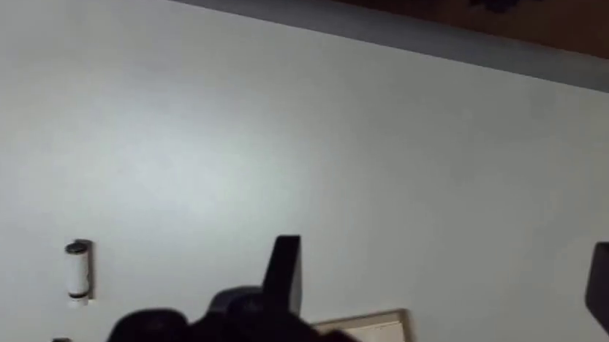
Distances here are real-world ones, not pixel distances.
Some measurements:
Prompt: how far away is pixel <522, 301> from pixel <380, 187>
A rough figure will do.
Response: Straight line: 24 cm.

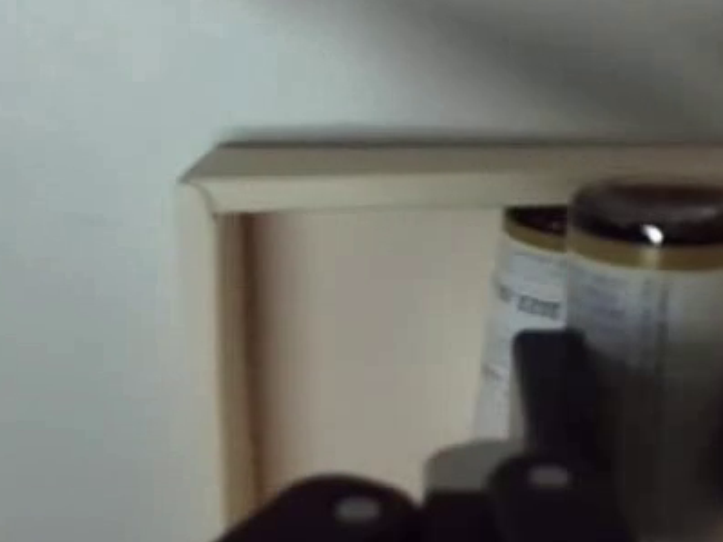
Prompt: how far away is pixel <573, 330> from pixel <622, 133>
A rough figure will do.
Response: Straight line: 10 cm.

